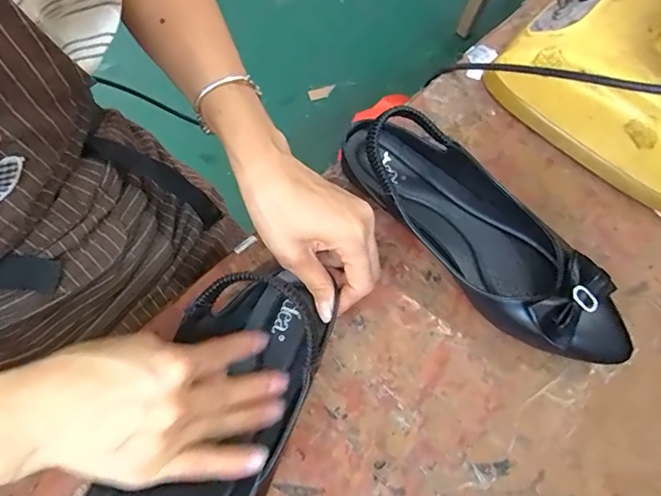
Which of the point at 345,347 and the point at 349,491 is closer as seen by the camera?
the point at 349,491

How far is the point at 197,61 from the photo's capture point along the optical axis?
0.319 meters

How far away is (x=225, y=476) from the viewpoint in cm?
26.7

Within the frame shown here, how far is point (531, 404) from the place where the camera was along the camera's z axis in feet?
1.120

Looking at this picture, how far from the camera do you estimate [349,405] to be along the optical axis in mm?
337

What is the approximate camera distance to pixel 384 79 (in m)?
1.346

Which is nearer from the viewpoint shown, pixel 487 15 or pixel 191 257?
pixel 191 257

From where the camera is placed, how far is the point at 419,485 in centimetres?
31.9

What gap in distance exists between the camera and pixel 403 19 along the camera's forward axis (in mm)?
1419

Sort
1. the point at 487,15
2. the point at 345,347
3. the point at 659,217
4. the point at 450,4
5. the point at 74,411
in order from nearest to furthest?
1. the point at 74,411
2. the point at 345,347
3. the point at 659,217
4. the point at 487,15
5. the point at 450,4

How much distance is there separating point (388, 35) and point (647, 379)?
128.1 centimetres

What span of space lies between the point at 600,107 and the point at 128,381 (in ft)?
1.274

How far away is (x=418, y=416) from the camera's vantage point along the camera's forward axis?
335 mm

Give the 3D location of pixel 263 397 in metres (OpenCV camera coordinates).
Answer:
(-0.045, 0.101, 0.314)

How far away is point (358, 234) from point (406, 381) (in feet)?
0.394

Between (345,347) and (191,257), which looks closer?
(345,347)

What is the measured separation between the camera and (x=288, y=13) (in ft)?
4.882

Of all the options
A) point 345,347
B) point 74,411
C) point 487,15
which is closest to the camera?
point 74,411

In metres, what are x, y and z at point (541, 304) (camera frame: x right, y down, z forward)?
(0.145, 0.039, 0.318)

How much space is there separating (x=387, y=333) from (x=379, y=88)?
44.71 inches

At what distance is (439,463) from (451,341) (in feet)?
0.282

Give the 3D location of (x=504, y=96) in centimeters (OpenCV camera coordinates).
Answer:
(16.0, -13.9, 42.7)

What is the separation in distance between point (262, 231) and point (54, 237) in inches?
5.95
